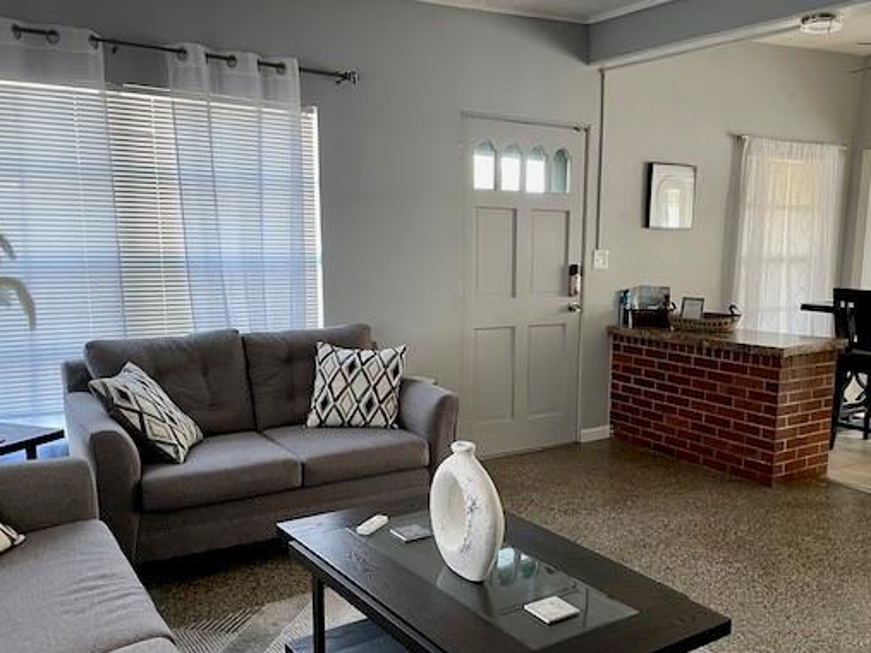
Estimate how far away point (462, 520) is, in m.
2.031
